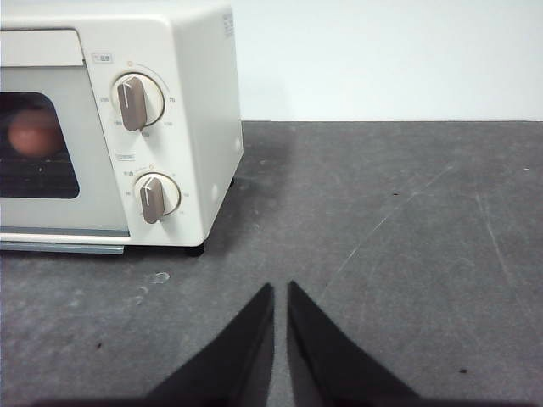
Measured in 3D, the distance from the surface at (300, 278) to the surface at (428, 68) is 50.3cm.
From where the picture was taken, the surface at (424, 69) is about 66.1cm away.
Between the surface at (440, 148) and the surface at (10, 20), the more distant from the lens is the surface at (440, 148).
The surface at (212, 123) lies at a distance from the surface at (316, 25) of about 39.2cm.
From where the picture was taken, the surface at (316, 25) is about 63.7cm away.
